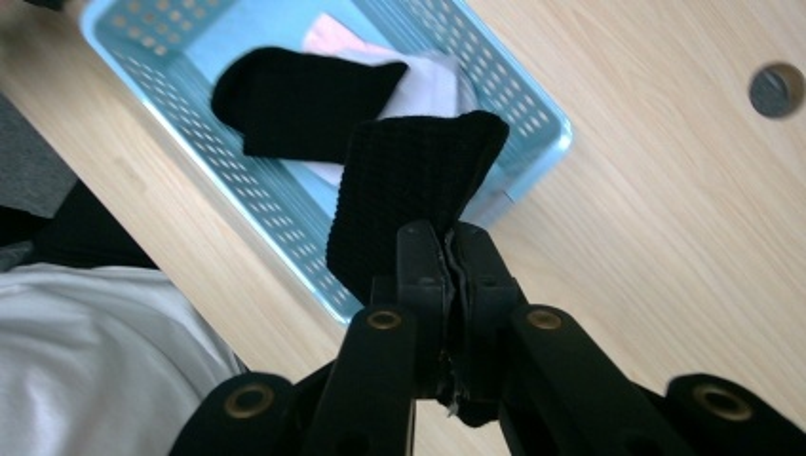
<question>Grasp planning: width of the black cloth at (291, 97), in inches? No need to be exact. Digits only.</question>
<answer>3</answer>
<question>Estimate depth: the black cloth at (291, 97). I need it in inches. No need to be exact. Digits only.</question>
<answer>13</answer>
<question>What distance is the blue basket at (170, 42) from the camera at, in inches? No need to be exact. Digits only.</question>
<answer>14</answer>
